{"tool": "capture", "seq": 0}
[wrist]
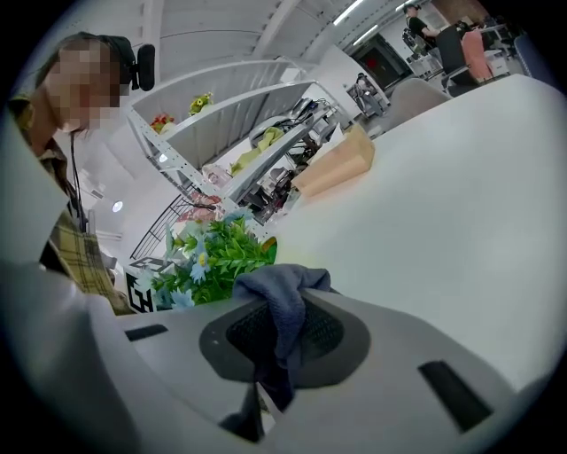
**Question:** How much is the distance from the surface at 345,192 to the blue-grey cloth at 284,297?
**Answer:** ~10.1 inches

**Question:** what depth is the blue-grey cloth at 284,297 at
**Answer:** 3.4 inches, roughly.

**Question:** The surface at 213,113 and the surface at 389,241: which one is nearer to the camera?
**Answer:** Looks like the surface at 389,241.

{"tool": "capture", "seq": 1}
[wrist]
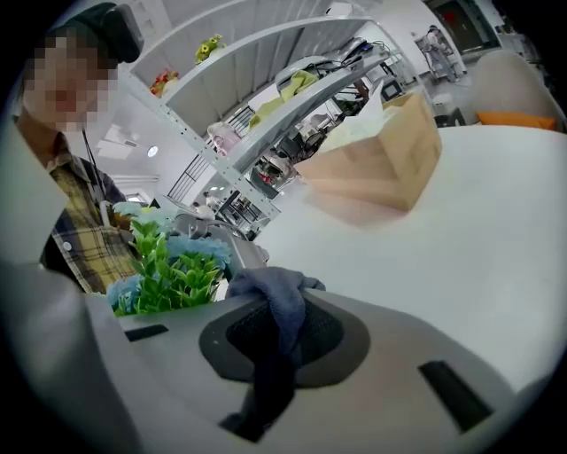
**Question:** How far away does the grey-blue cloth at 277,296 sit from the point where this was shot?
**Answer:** 3.3 inches, roughly.

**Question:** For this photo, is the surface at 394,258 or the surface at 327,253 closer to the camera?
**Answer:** The nearer one is the surface at 394,258.

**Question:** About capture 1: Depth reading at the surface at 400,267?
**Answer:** About 3.4 inches.

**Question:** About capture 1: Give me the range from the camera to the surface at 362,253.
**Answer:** Approximately 4.9 inches.

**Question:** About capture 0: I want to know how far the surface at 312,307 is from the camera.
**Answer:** Looks like 3.2 inches.

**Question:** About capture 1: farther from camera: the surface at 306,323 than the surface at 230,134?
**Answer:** no

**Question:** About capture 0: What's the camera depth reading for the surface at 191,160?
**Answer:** It's 31.6 inches away.

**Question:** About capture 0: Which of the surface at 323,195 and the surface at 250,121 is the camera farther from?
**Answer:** It's the surface at 250,121.

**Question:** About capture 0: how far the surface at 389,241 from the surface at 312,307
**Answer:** 4.4 inches

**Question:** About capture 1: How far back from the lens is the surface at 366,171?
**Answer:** 4.6 inches from the camera.

